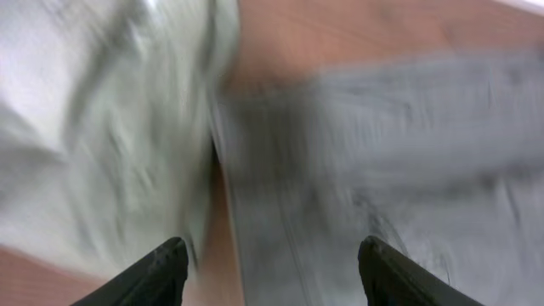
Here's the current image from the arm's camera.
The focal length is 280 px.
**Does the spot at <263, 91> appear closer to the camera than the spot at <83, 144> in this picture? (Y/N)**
N.

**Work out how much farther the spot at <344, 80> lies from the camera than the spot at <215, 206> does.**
Approximately 0.064 m.

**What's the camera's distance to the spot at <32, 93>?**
Approximately 0.181 m.

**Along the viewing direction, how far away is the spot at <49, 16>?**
Approximately 0.191 m.

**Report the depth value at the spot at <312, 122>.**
Approximately 0.258 m.

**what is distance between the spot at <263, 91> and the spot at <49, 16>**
Approximately 0.166 m.

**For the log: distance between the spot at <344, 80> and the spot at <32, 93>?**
Approximately 0.255 m.

